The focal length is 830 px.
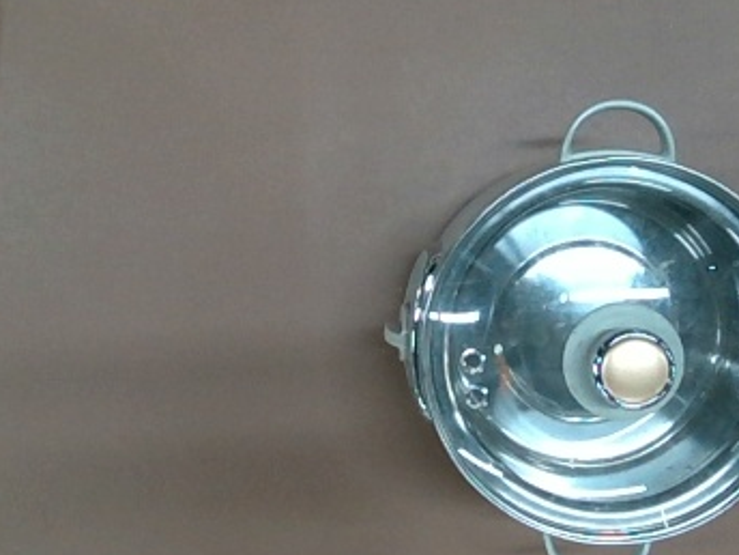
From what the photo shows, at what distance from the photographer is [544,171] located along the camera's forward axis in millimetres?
501

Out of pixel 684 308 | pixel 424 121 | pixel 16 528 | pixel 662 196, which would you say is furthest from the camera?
pixel 16 528

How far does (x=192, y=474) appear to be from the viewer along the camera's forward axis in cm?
66.8

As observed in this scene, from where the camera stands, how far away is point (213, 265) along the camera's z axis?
654 mm

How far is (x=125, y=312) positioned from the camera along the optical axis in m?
0.662

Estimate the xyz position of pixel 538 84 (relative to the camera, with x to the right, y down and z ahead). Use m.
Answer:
(0.128, -0.145, 0.625)

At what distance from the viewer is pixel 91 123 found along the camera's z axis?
653mm

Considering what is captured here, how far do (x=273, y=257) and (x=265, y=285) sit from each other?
23 millimetres

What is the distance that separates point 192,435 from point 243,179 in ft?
0.676

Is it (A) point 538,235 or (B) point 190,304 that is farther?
(B) point 190,304

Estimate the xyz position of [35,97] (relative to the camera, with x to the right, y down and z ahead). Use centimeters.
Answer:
(-25.7, -13.8, 65.5)

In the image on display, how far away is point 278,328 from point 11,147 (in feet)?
0.820

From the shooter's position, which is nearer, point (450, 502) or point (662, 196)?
point (662, 196)

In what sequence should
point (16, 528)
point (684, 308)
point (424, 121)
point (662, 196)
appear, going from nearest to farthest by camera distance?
point (662, 196)
point (684, 308)
point (424, 121)
point (16, 528)

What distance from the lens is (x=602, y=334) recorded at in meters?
0.465

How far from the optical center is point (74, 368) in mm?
669

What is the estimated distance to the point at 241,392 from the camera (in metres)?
0.660

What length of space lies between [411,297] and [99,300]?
258mm

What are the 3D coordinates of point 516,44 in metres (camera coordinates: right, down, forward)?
(0.111, -0.176, 0.624)

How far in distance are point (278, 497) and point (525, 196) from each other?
323mm

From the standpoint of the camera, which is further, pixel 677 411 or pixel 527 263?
pixel 527 263

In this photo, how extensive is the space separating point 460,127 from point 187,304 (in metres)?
0.252

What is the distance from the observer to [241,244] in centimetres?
65.1
